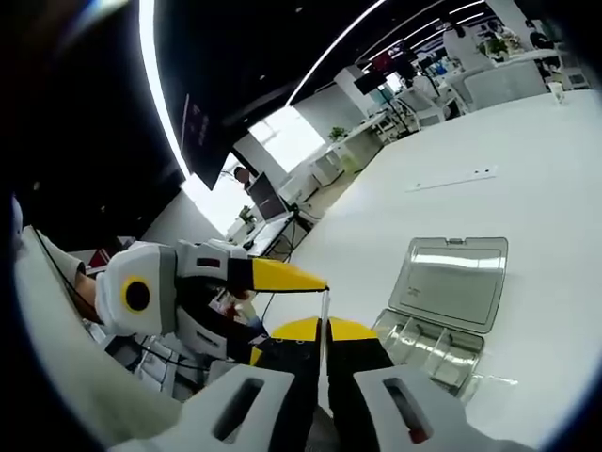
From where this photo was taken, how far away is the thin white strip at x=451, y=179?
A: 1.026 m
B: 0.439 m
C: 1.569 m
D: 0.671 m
B
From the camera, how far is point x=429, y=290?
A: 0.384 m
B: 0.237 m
B
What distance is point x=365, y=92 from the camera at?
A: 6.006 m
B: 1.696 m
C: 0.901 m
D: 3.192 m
D
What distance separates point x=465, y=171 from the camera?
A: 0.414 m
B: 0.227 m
A
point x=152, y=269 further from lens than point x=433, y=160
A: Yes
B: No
B
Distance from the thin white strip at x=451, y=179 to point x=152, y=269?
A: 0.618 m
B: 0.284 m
A
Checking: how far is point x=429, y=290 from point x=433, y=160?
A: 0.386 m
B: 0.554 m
B
